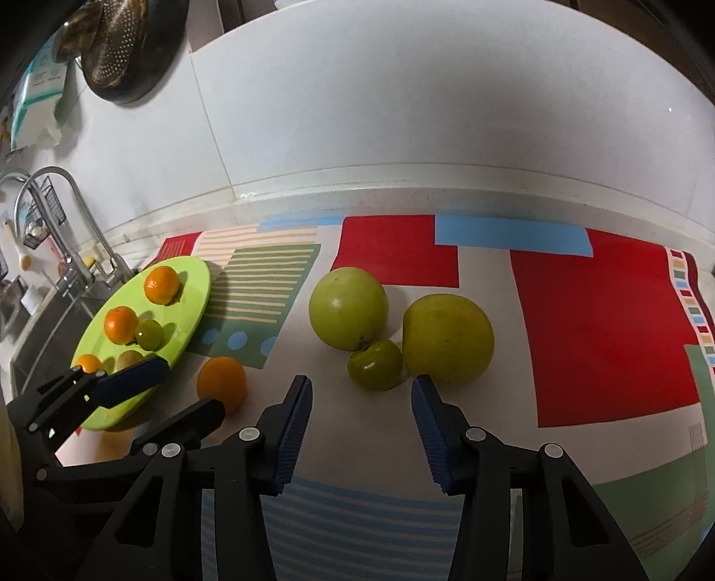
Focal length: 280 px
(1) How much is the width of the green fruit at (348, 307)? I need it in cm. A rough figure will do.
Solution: ~5 cm
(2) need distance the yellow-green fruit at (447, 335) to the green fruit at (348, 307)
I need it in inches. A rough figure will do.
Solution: ~2 in
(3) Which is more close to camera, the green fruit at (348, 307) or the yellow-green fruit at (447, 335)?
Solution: the yellow-green fruit
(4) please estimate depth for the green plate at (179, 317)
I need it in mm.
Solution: ~212 mm
